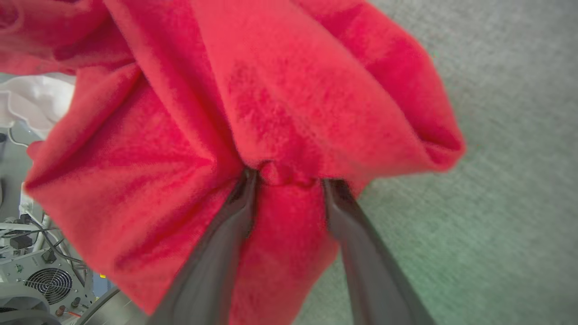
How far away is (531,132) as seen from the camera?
68mm
